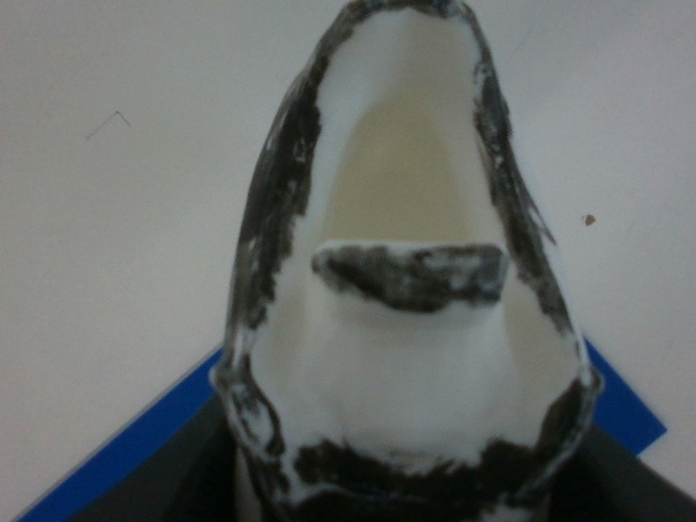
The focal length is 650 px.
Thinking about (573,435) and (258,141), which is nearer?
(573,435)

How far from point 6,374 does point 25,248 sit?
42 millimetres

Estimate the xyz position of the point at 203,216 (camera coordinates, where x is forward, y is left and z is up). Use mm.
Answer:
(211, 46, 14)

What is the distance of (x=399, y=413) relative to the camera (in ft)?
0.257

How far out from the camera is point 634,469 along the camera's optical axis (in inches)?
3.45

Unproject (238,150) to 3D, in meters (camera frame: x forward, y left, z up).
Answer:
(0.211, 0.035, 0.036)

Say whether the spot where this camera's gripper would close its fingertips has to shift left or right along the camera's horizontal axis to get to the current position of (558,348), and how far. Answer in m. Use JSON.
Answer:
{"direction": "right", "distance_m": 0.051}

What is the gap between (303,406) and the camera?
79 mm

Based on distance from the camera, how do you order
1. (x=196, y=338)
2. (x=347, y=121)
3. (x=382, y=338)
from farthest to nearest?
1. (x=196, y=338)
2. (x=347, y=121)
3. (x=382, y=338)

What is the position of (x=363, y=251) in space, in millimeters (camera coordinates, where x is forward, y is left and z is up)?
(82, -2, 1)

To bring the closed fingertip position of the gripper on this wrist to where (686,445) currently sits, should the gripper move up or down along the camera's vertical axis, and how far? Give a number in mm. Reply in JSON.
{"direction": "down", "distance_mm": 21}

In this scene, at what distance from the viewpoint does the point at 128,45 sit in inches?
8.66

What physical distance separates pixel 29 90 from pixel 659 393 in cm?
22.1

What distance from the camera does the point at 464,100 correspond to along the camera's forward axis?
0.347 ft

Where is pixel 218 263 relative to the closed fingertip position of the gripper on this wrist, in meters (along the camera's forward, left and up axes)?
(0.090, 0.048, 0.031)

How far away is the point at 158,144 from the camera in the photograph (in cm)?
21.6

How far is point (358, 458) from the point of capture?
7.7 centimetres

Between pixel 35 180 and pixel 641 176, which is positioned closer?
pixel 641 176

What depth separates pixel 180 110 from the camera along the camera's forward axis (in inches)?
8.48

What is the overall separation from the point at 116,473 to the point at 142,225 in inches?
3.10

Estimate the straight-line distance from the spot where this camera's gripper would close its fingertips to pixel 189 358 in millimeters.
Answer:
105

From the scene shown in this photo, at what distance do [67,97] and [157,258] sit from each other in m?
0.064

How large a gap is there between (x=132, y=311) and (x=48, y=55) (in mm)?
92

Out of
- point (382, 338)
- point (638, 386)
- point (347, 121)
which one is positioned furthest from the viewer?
point (638, 386)

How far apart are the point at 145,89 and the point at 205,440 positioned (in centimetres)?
15.6

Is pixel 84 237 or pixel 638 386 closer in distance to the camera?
pixel 638 386

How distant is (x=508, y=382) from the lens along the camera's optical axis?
83 millimetres
